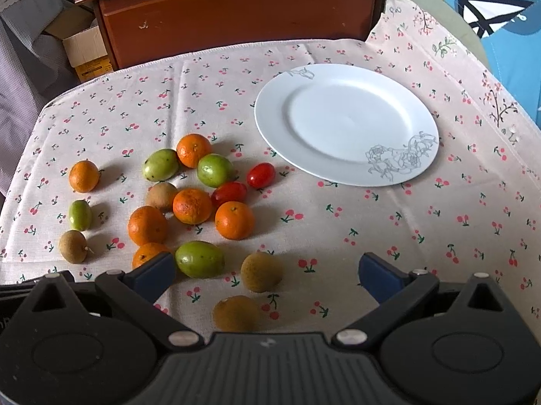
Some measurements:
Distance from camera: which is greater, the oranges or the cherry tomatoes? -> The cherry tomatoes.
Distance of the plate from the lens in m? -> About 0.334 metres.
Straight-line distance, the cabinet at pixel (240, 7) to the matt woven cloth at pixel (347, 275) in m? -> About 0.379 metres.
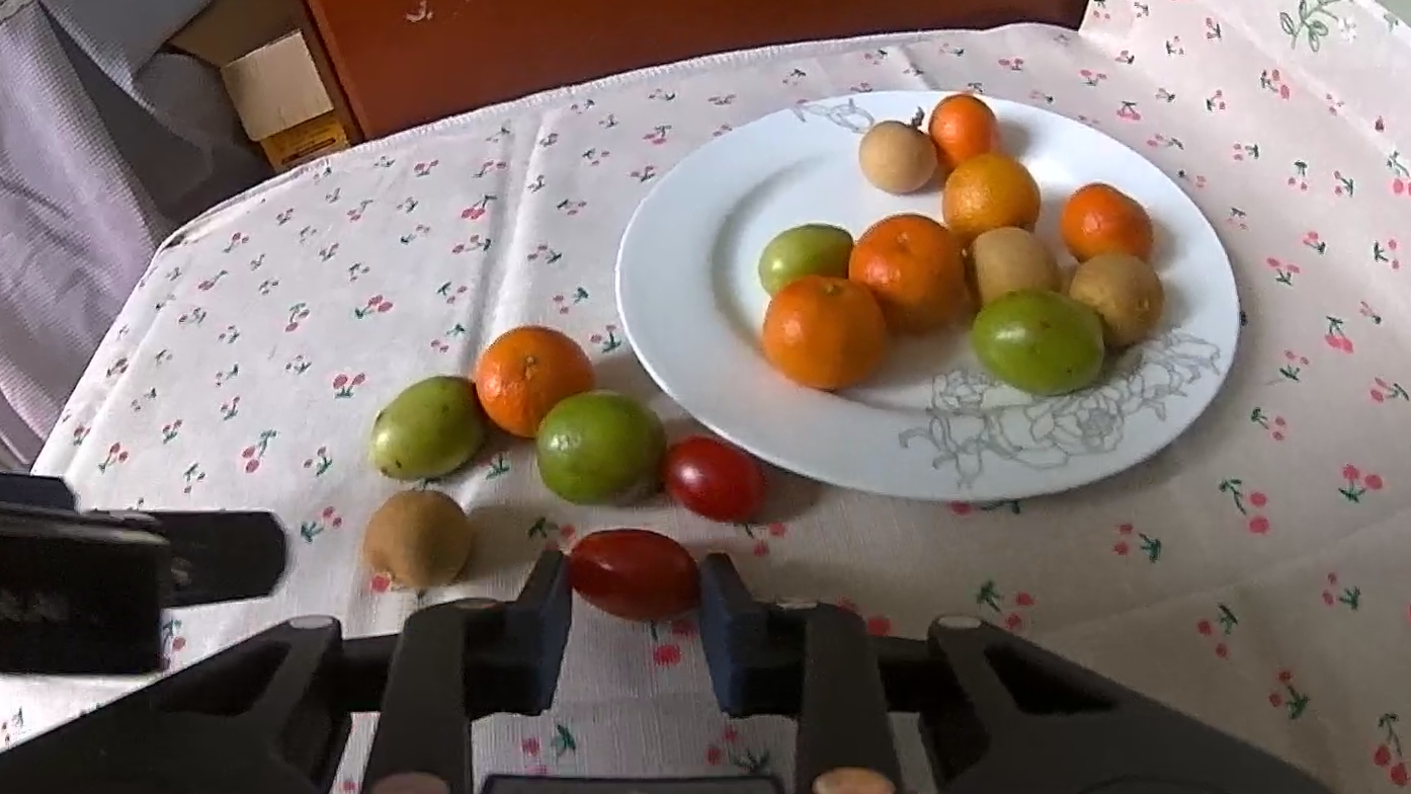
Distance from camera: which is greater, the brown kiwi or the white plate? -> The white plate.
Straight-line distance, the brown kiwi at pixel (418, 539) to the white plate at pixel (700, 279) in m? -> About 0.119 metres.
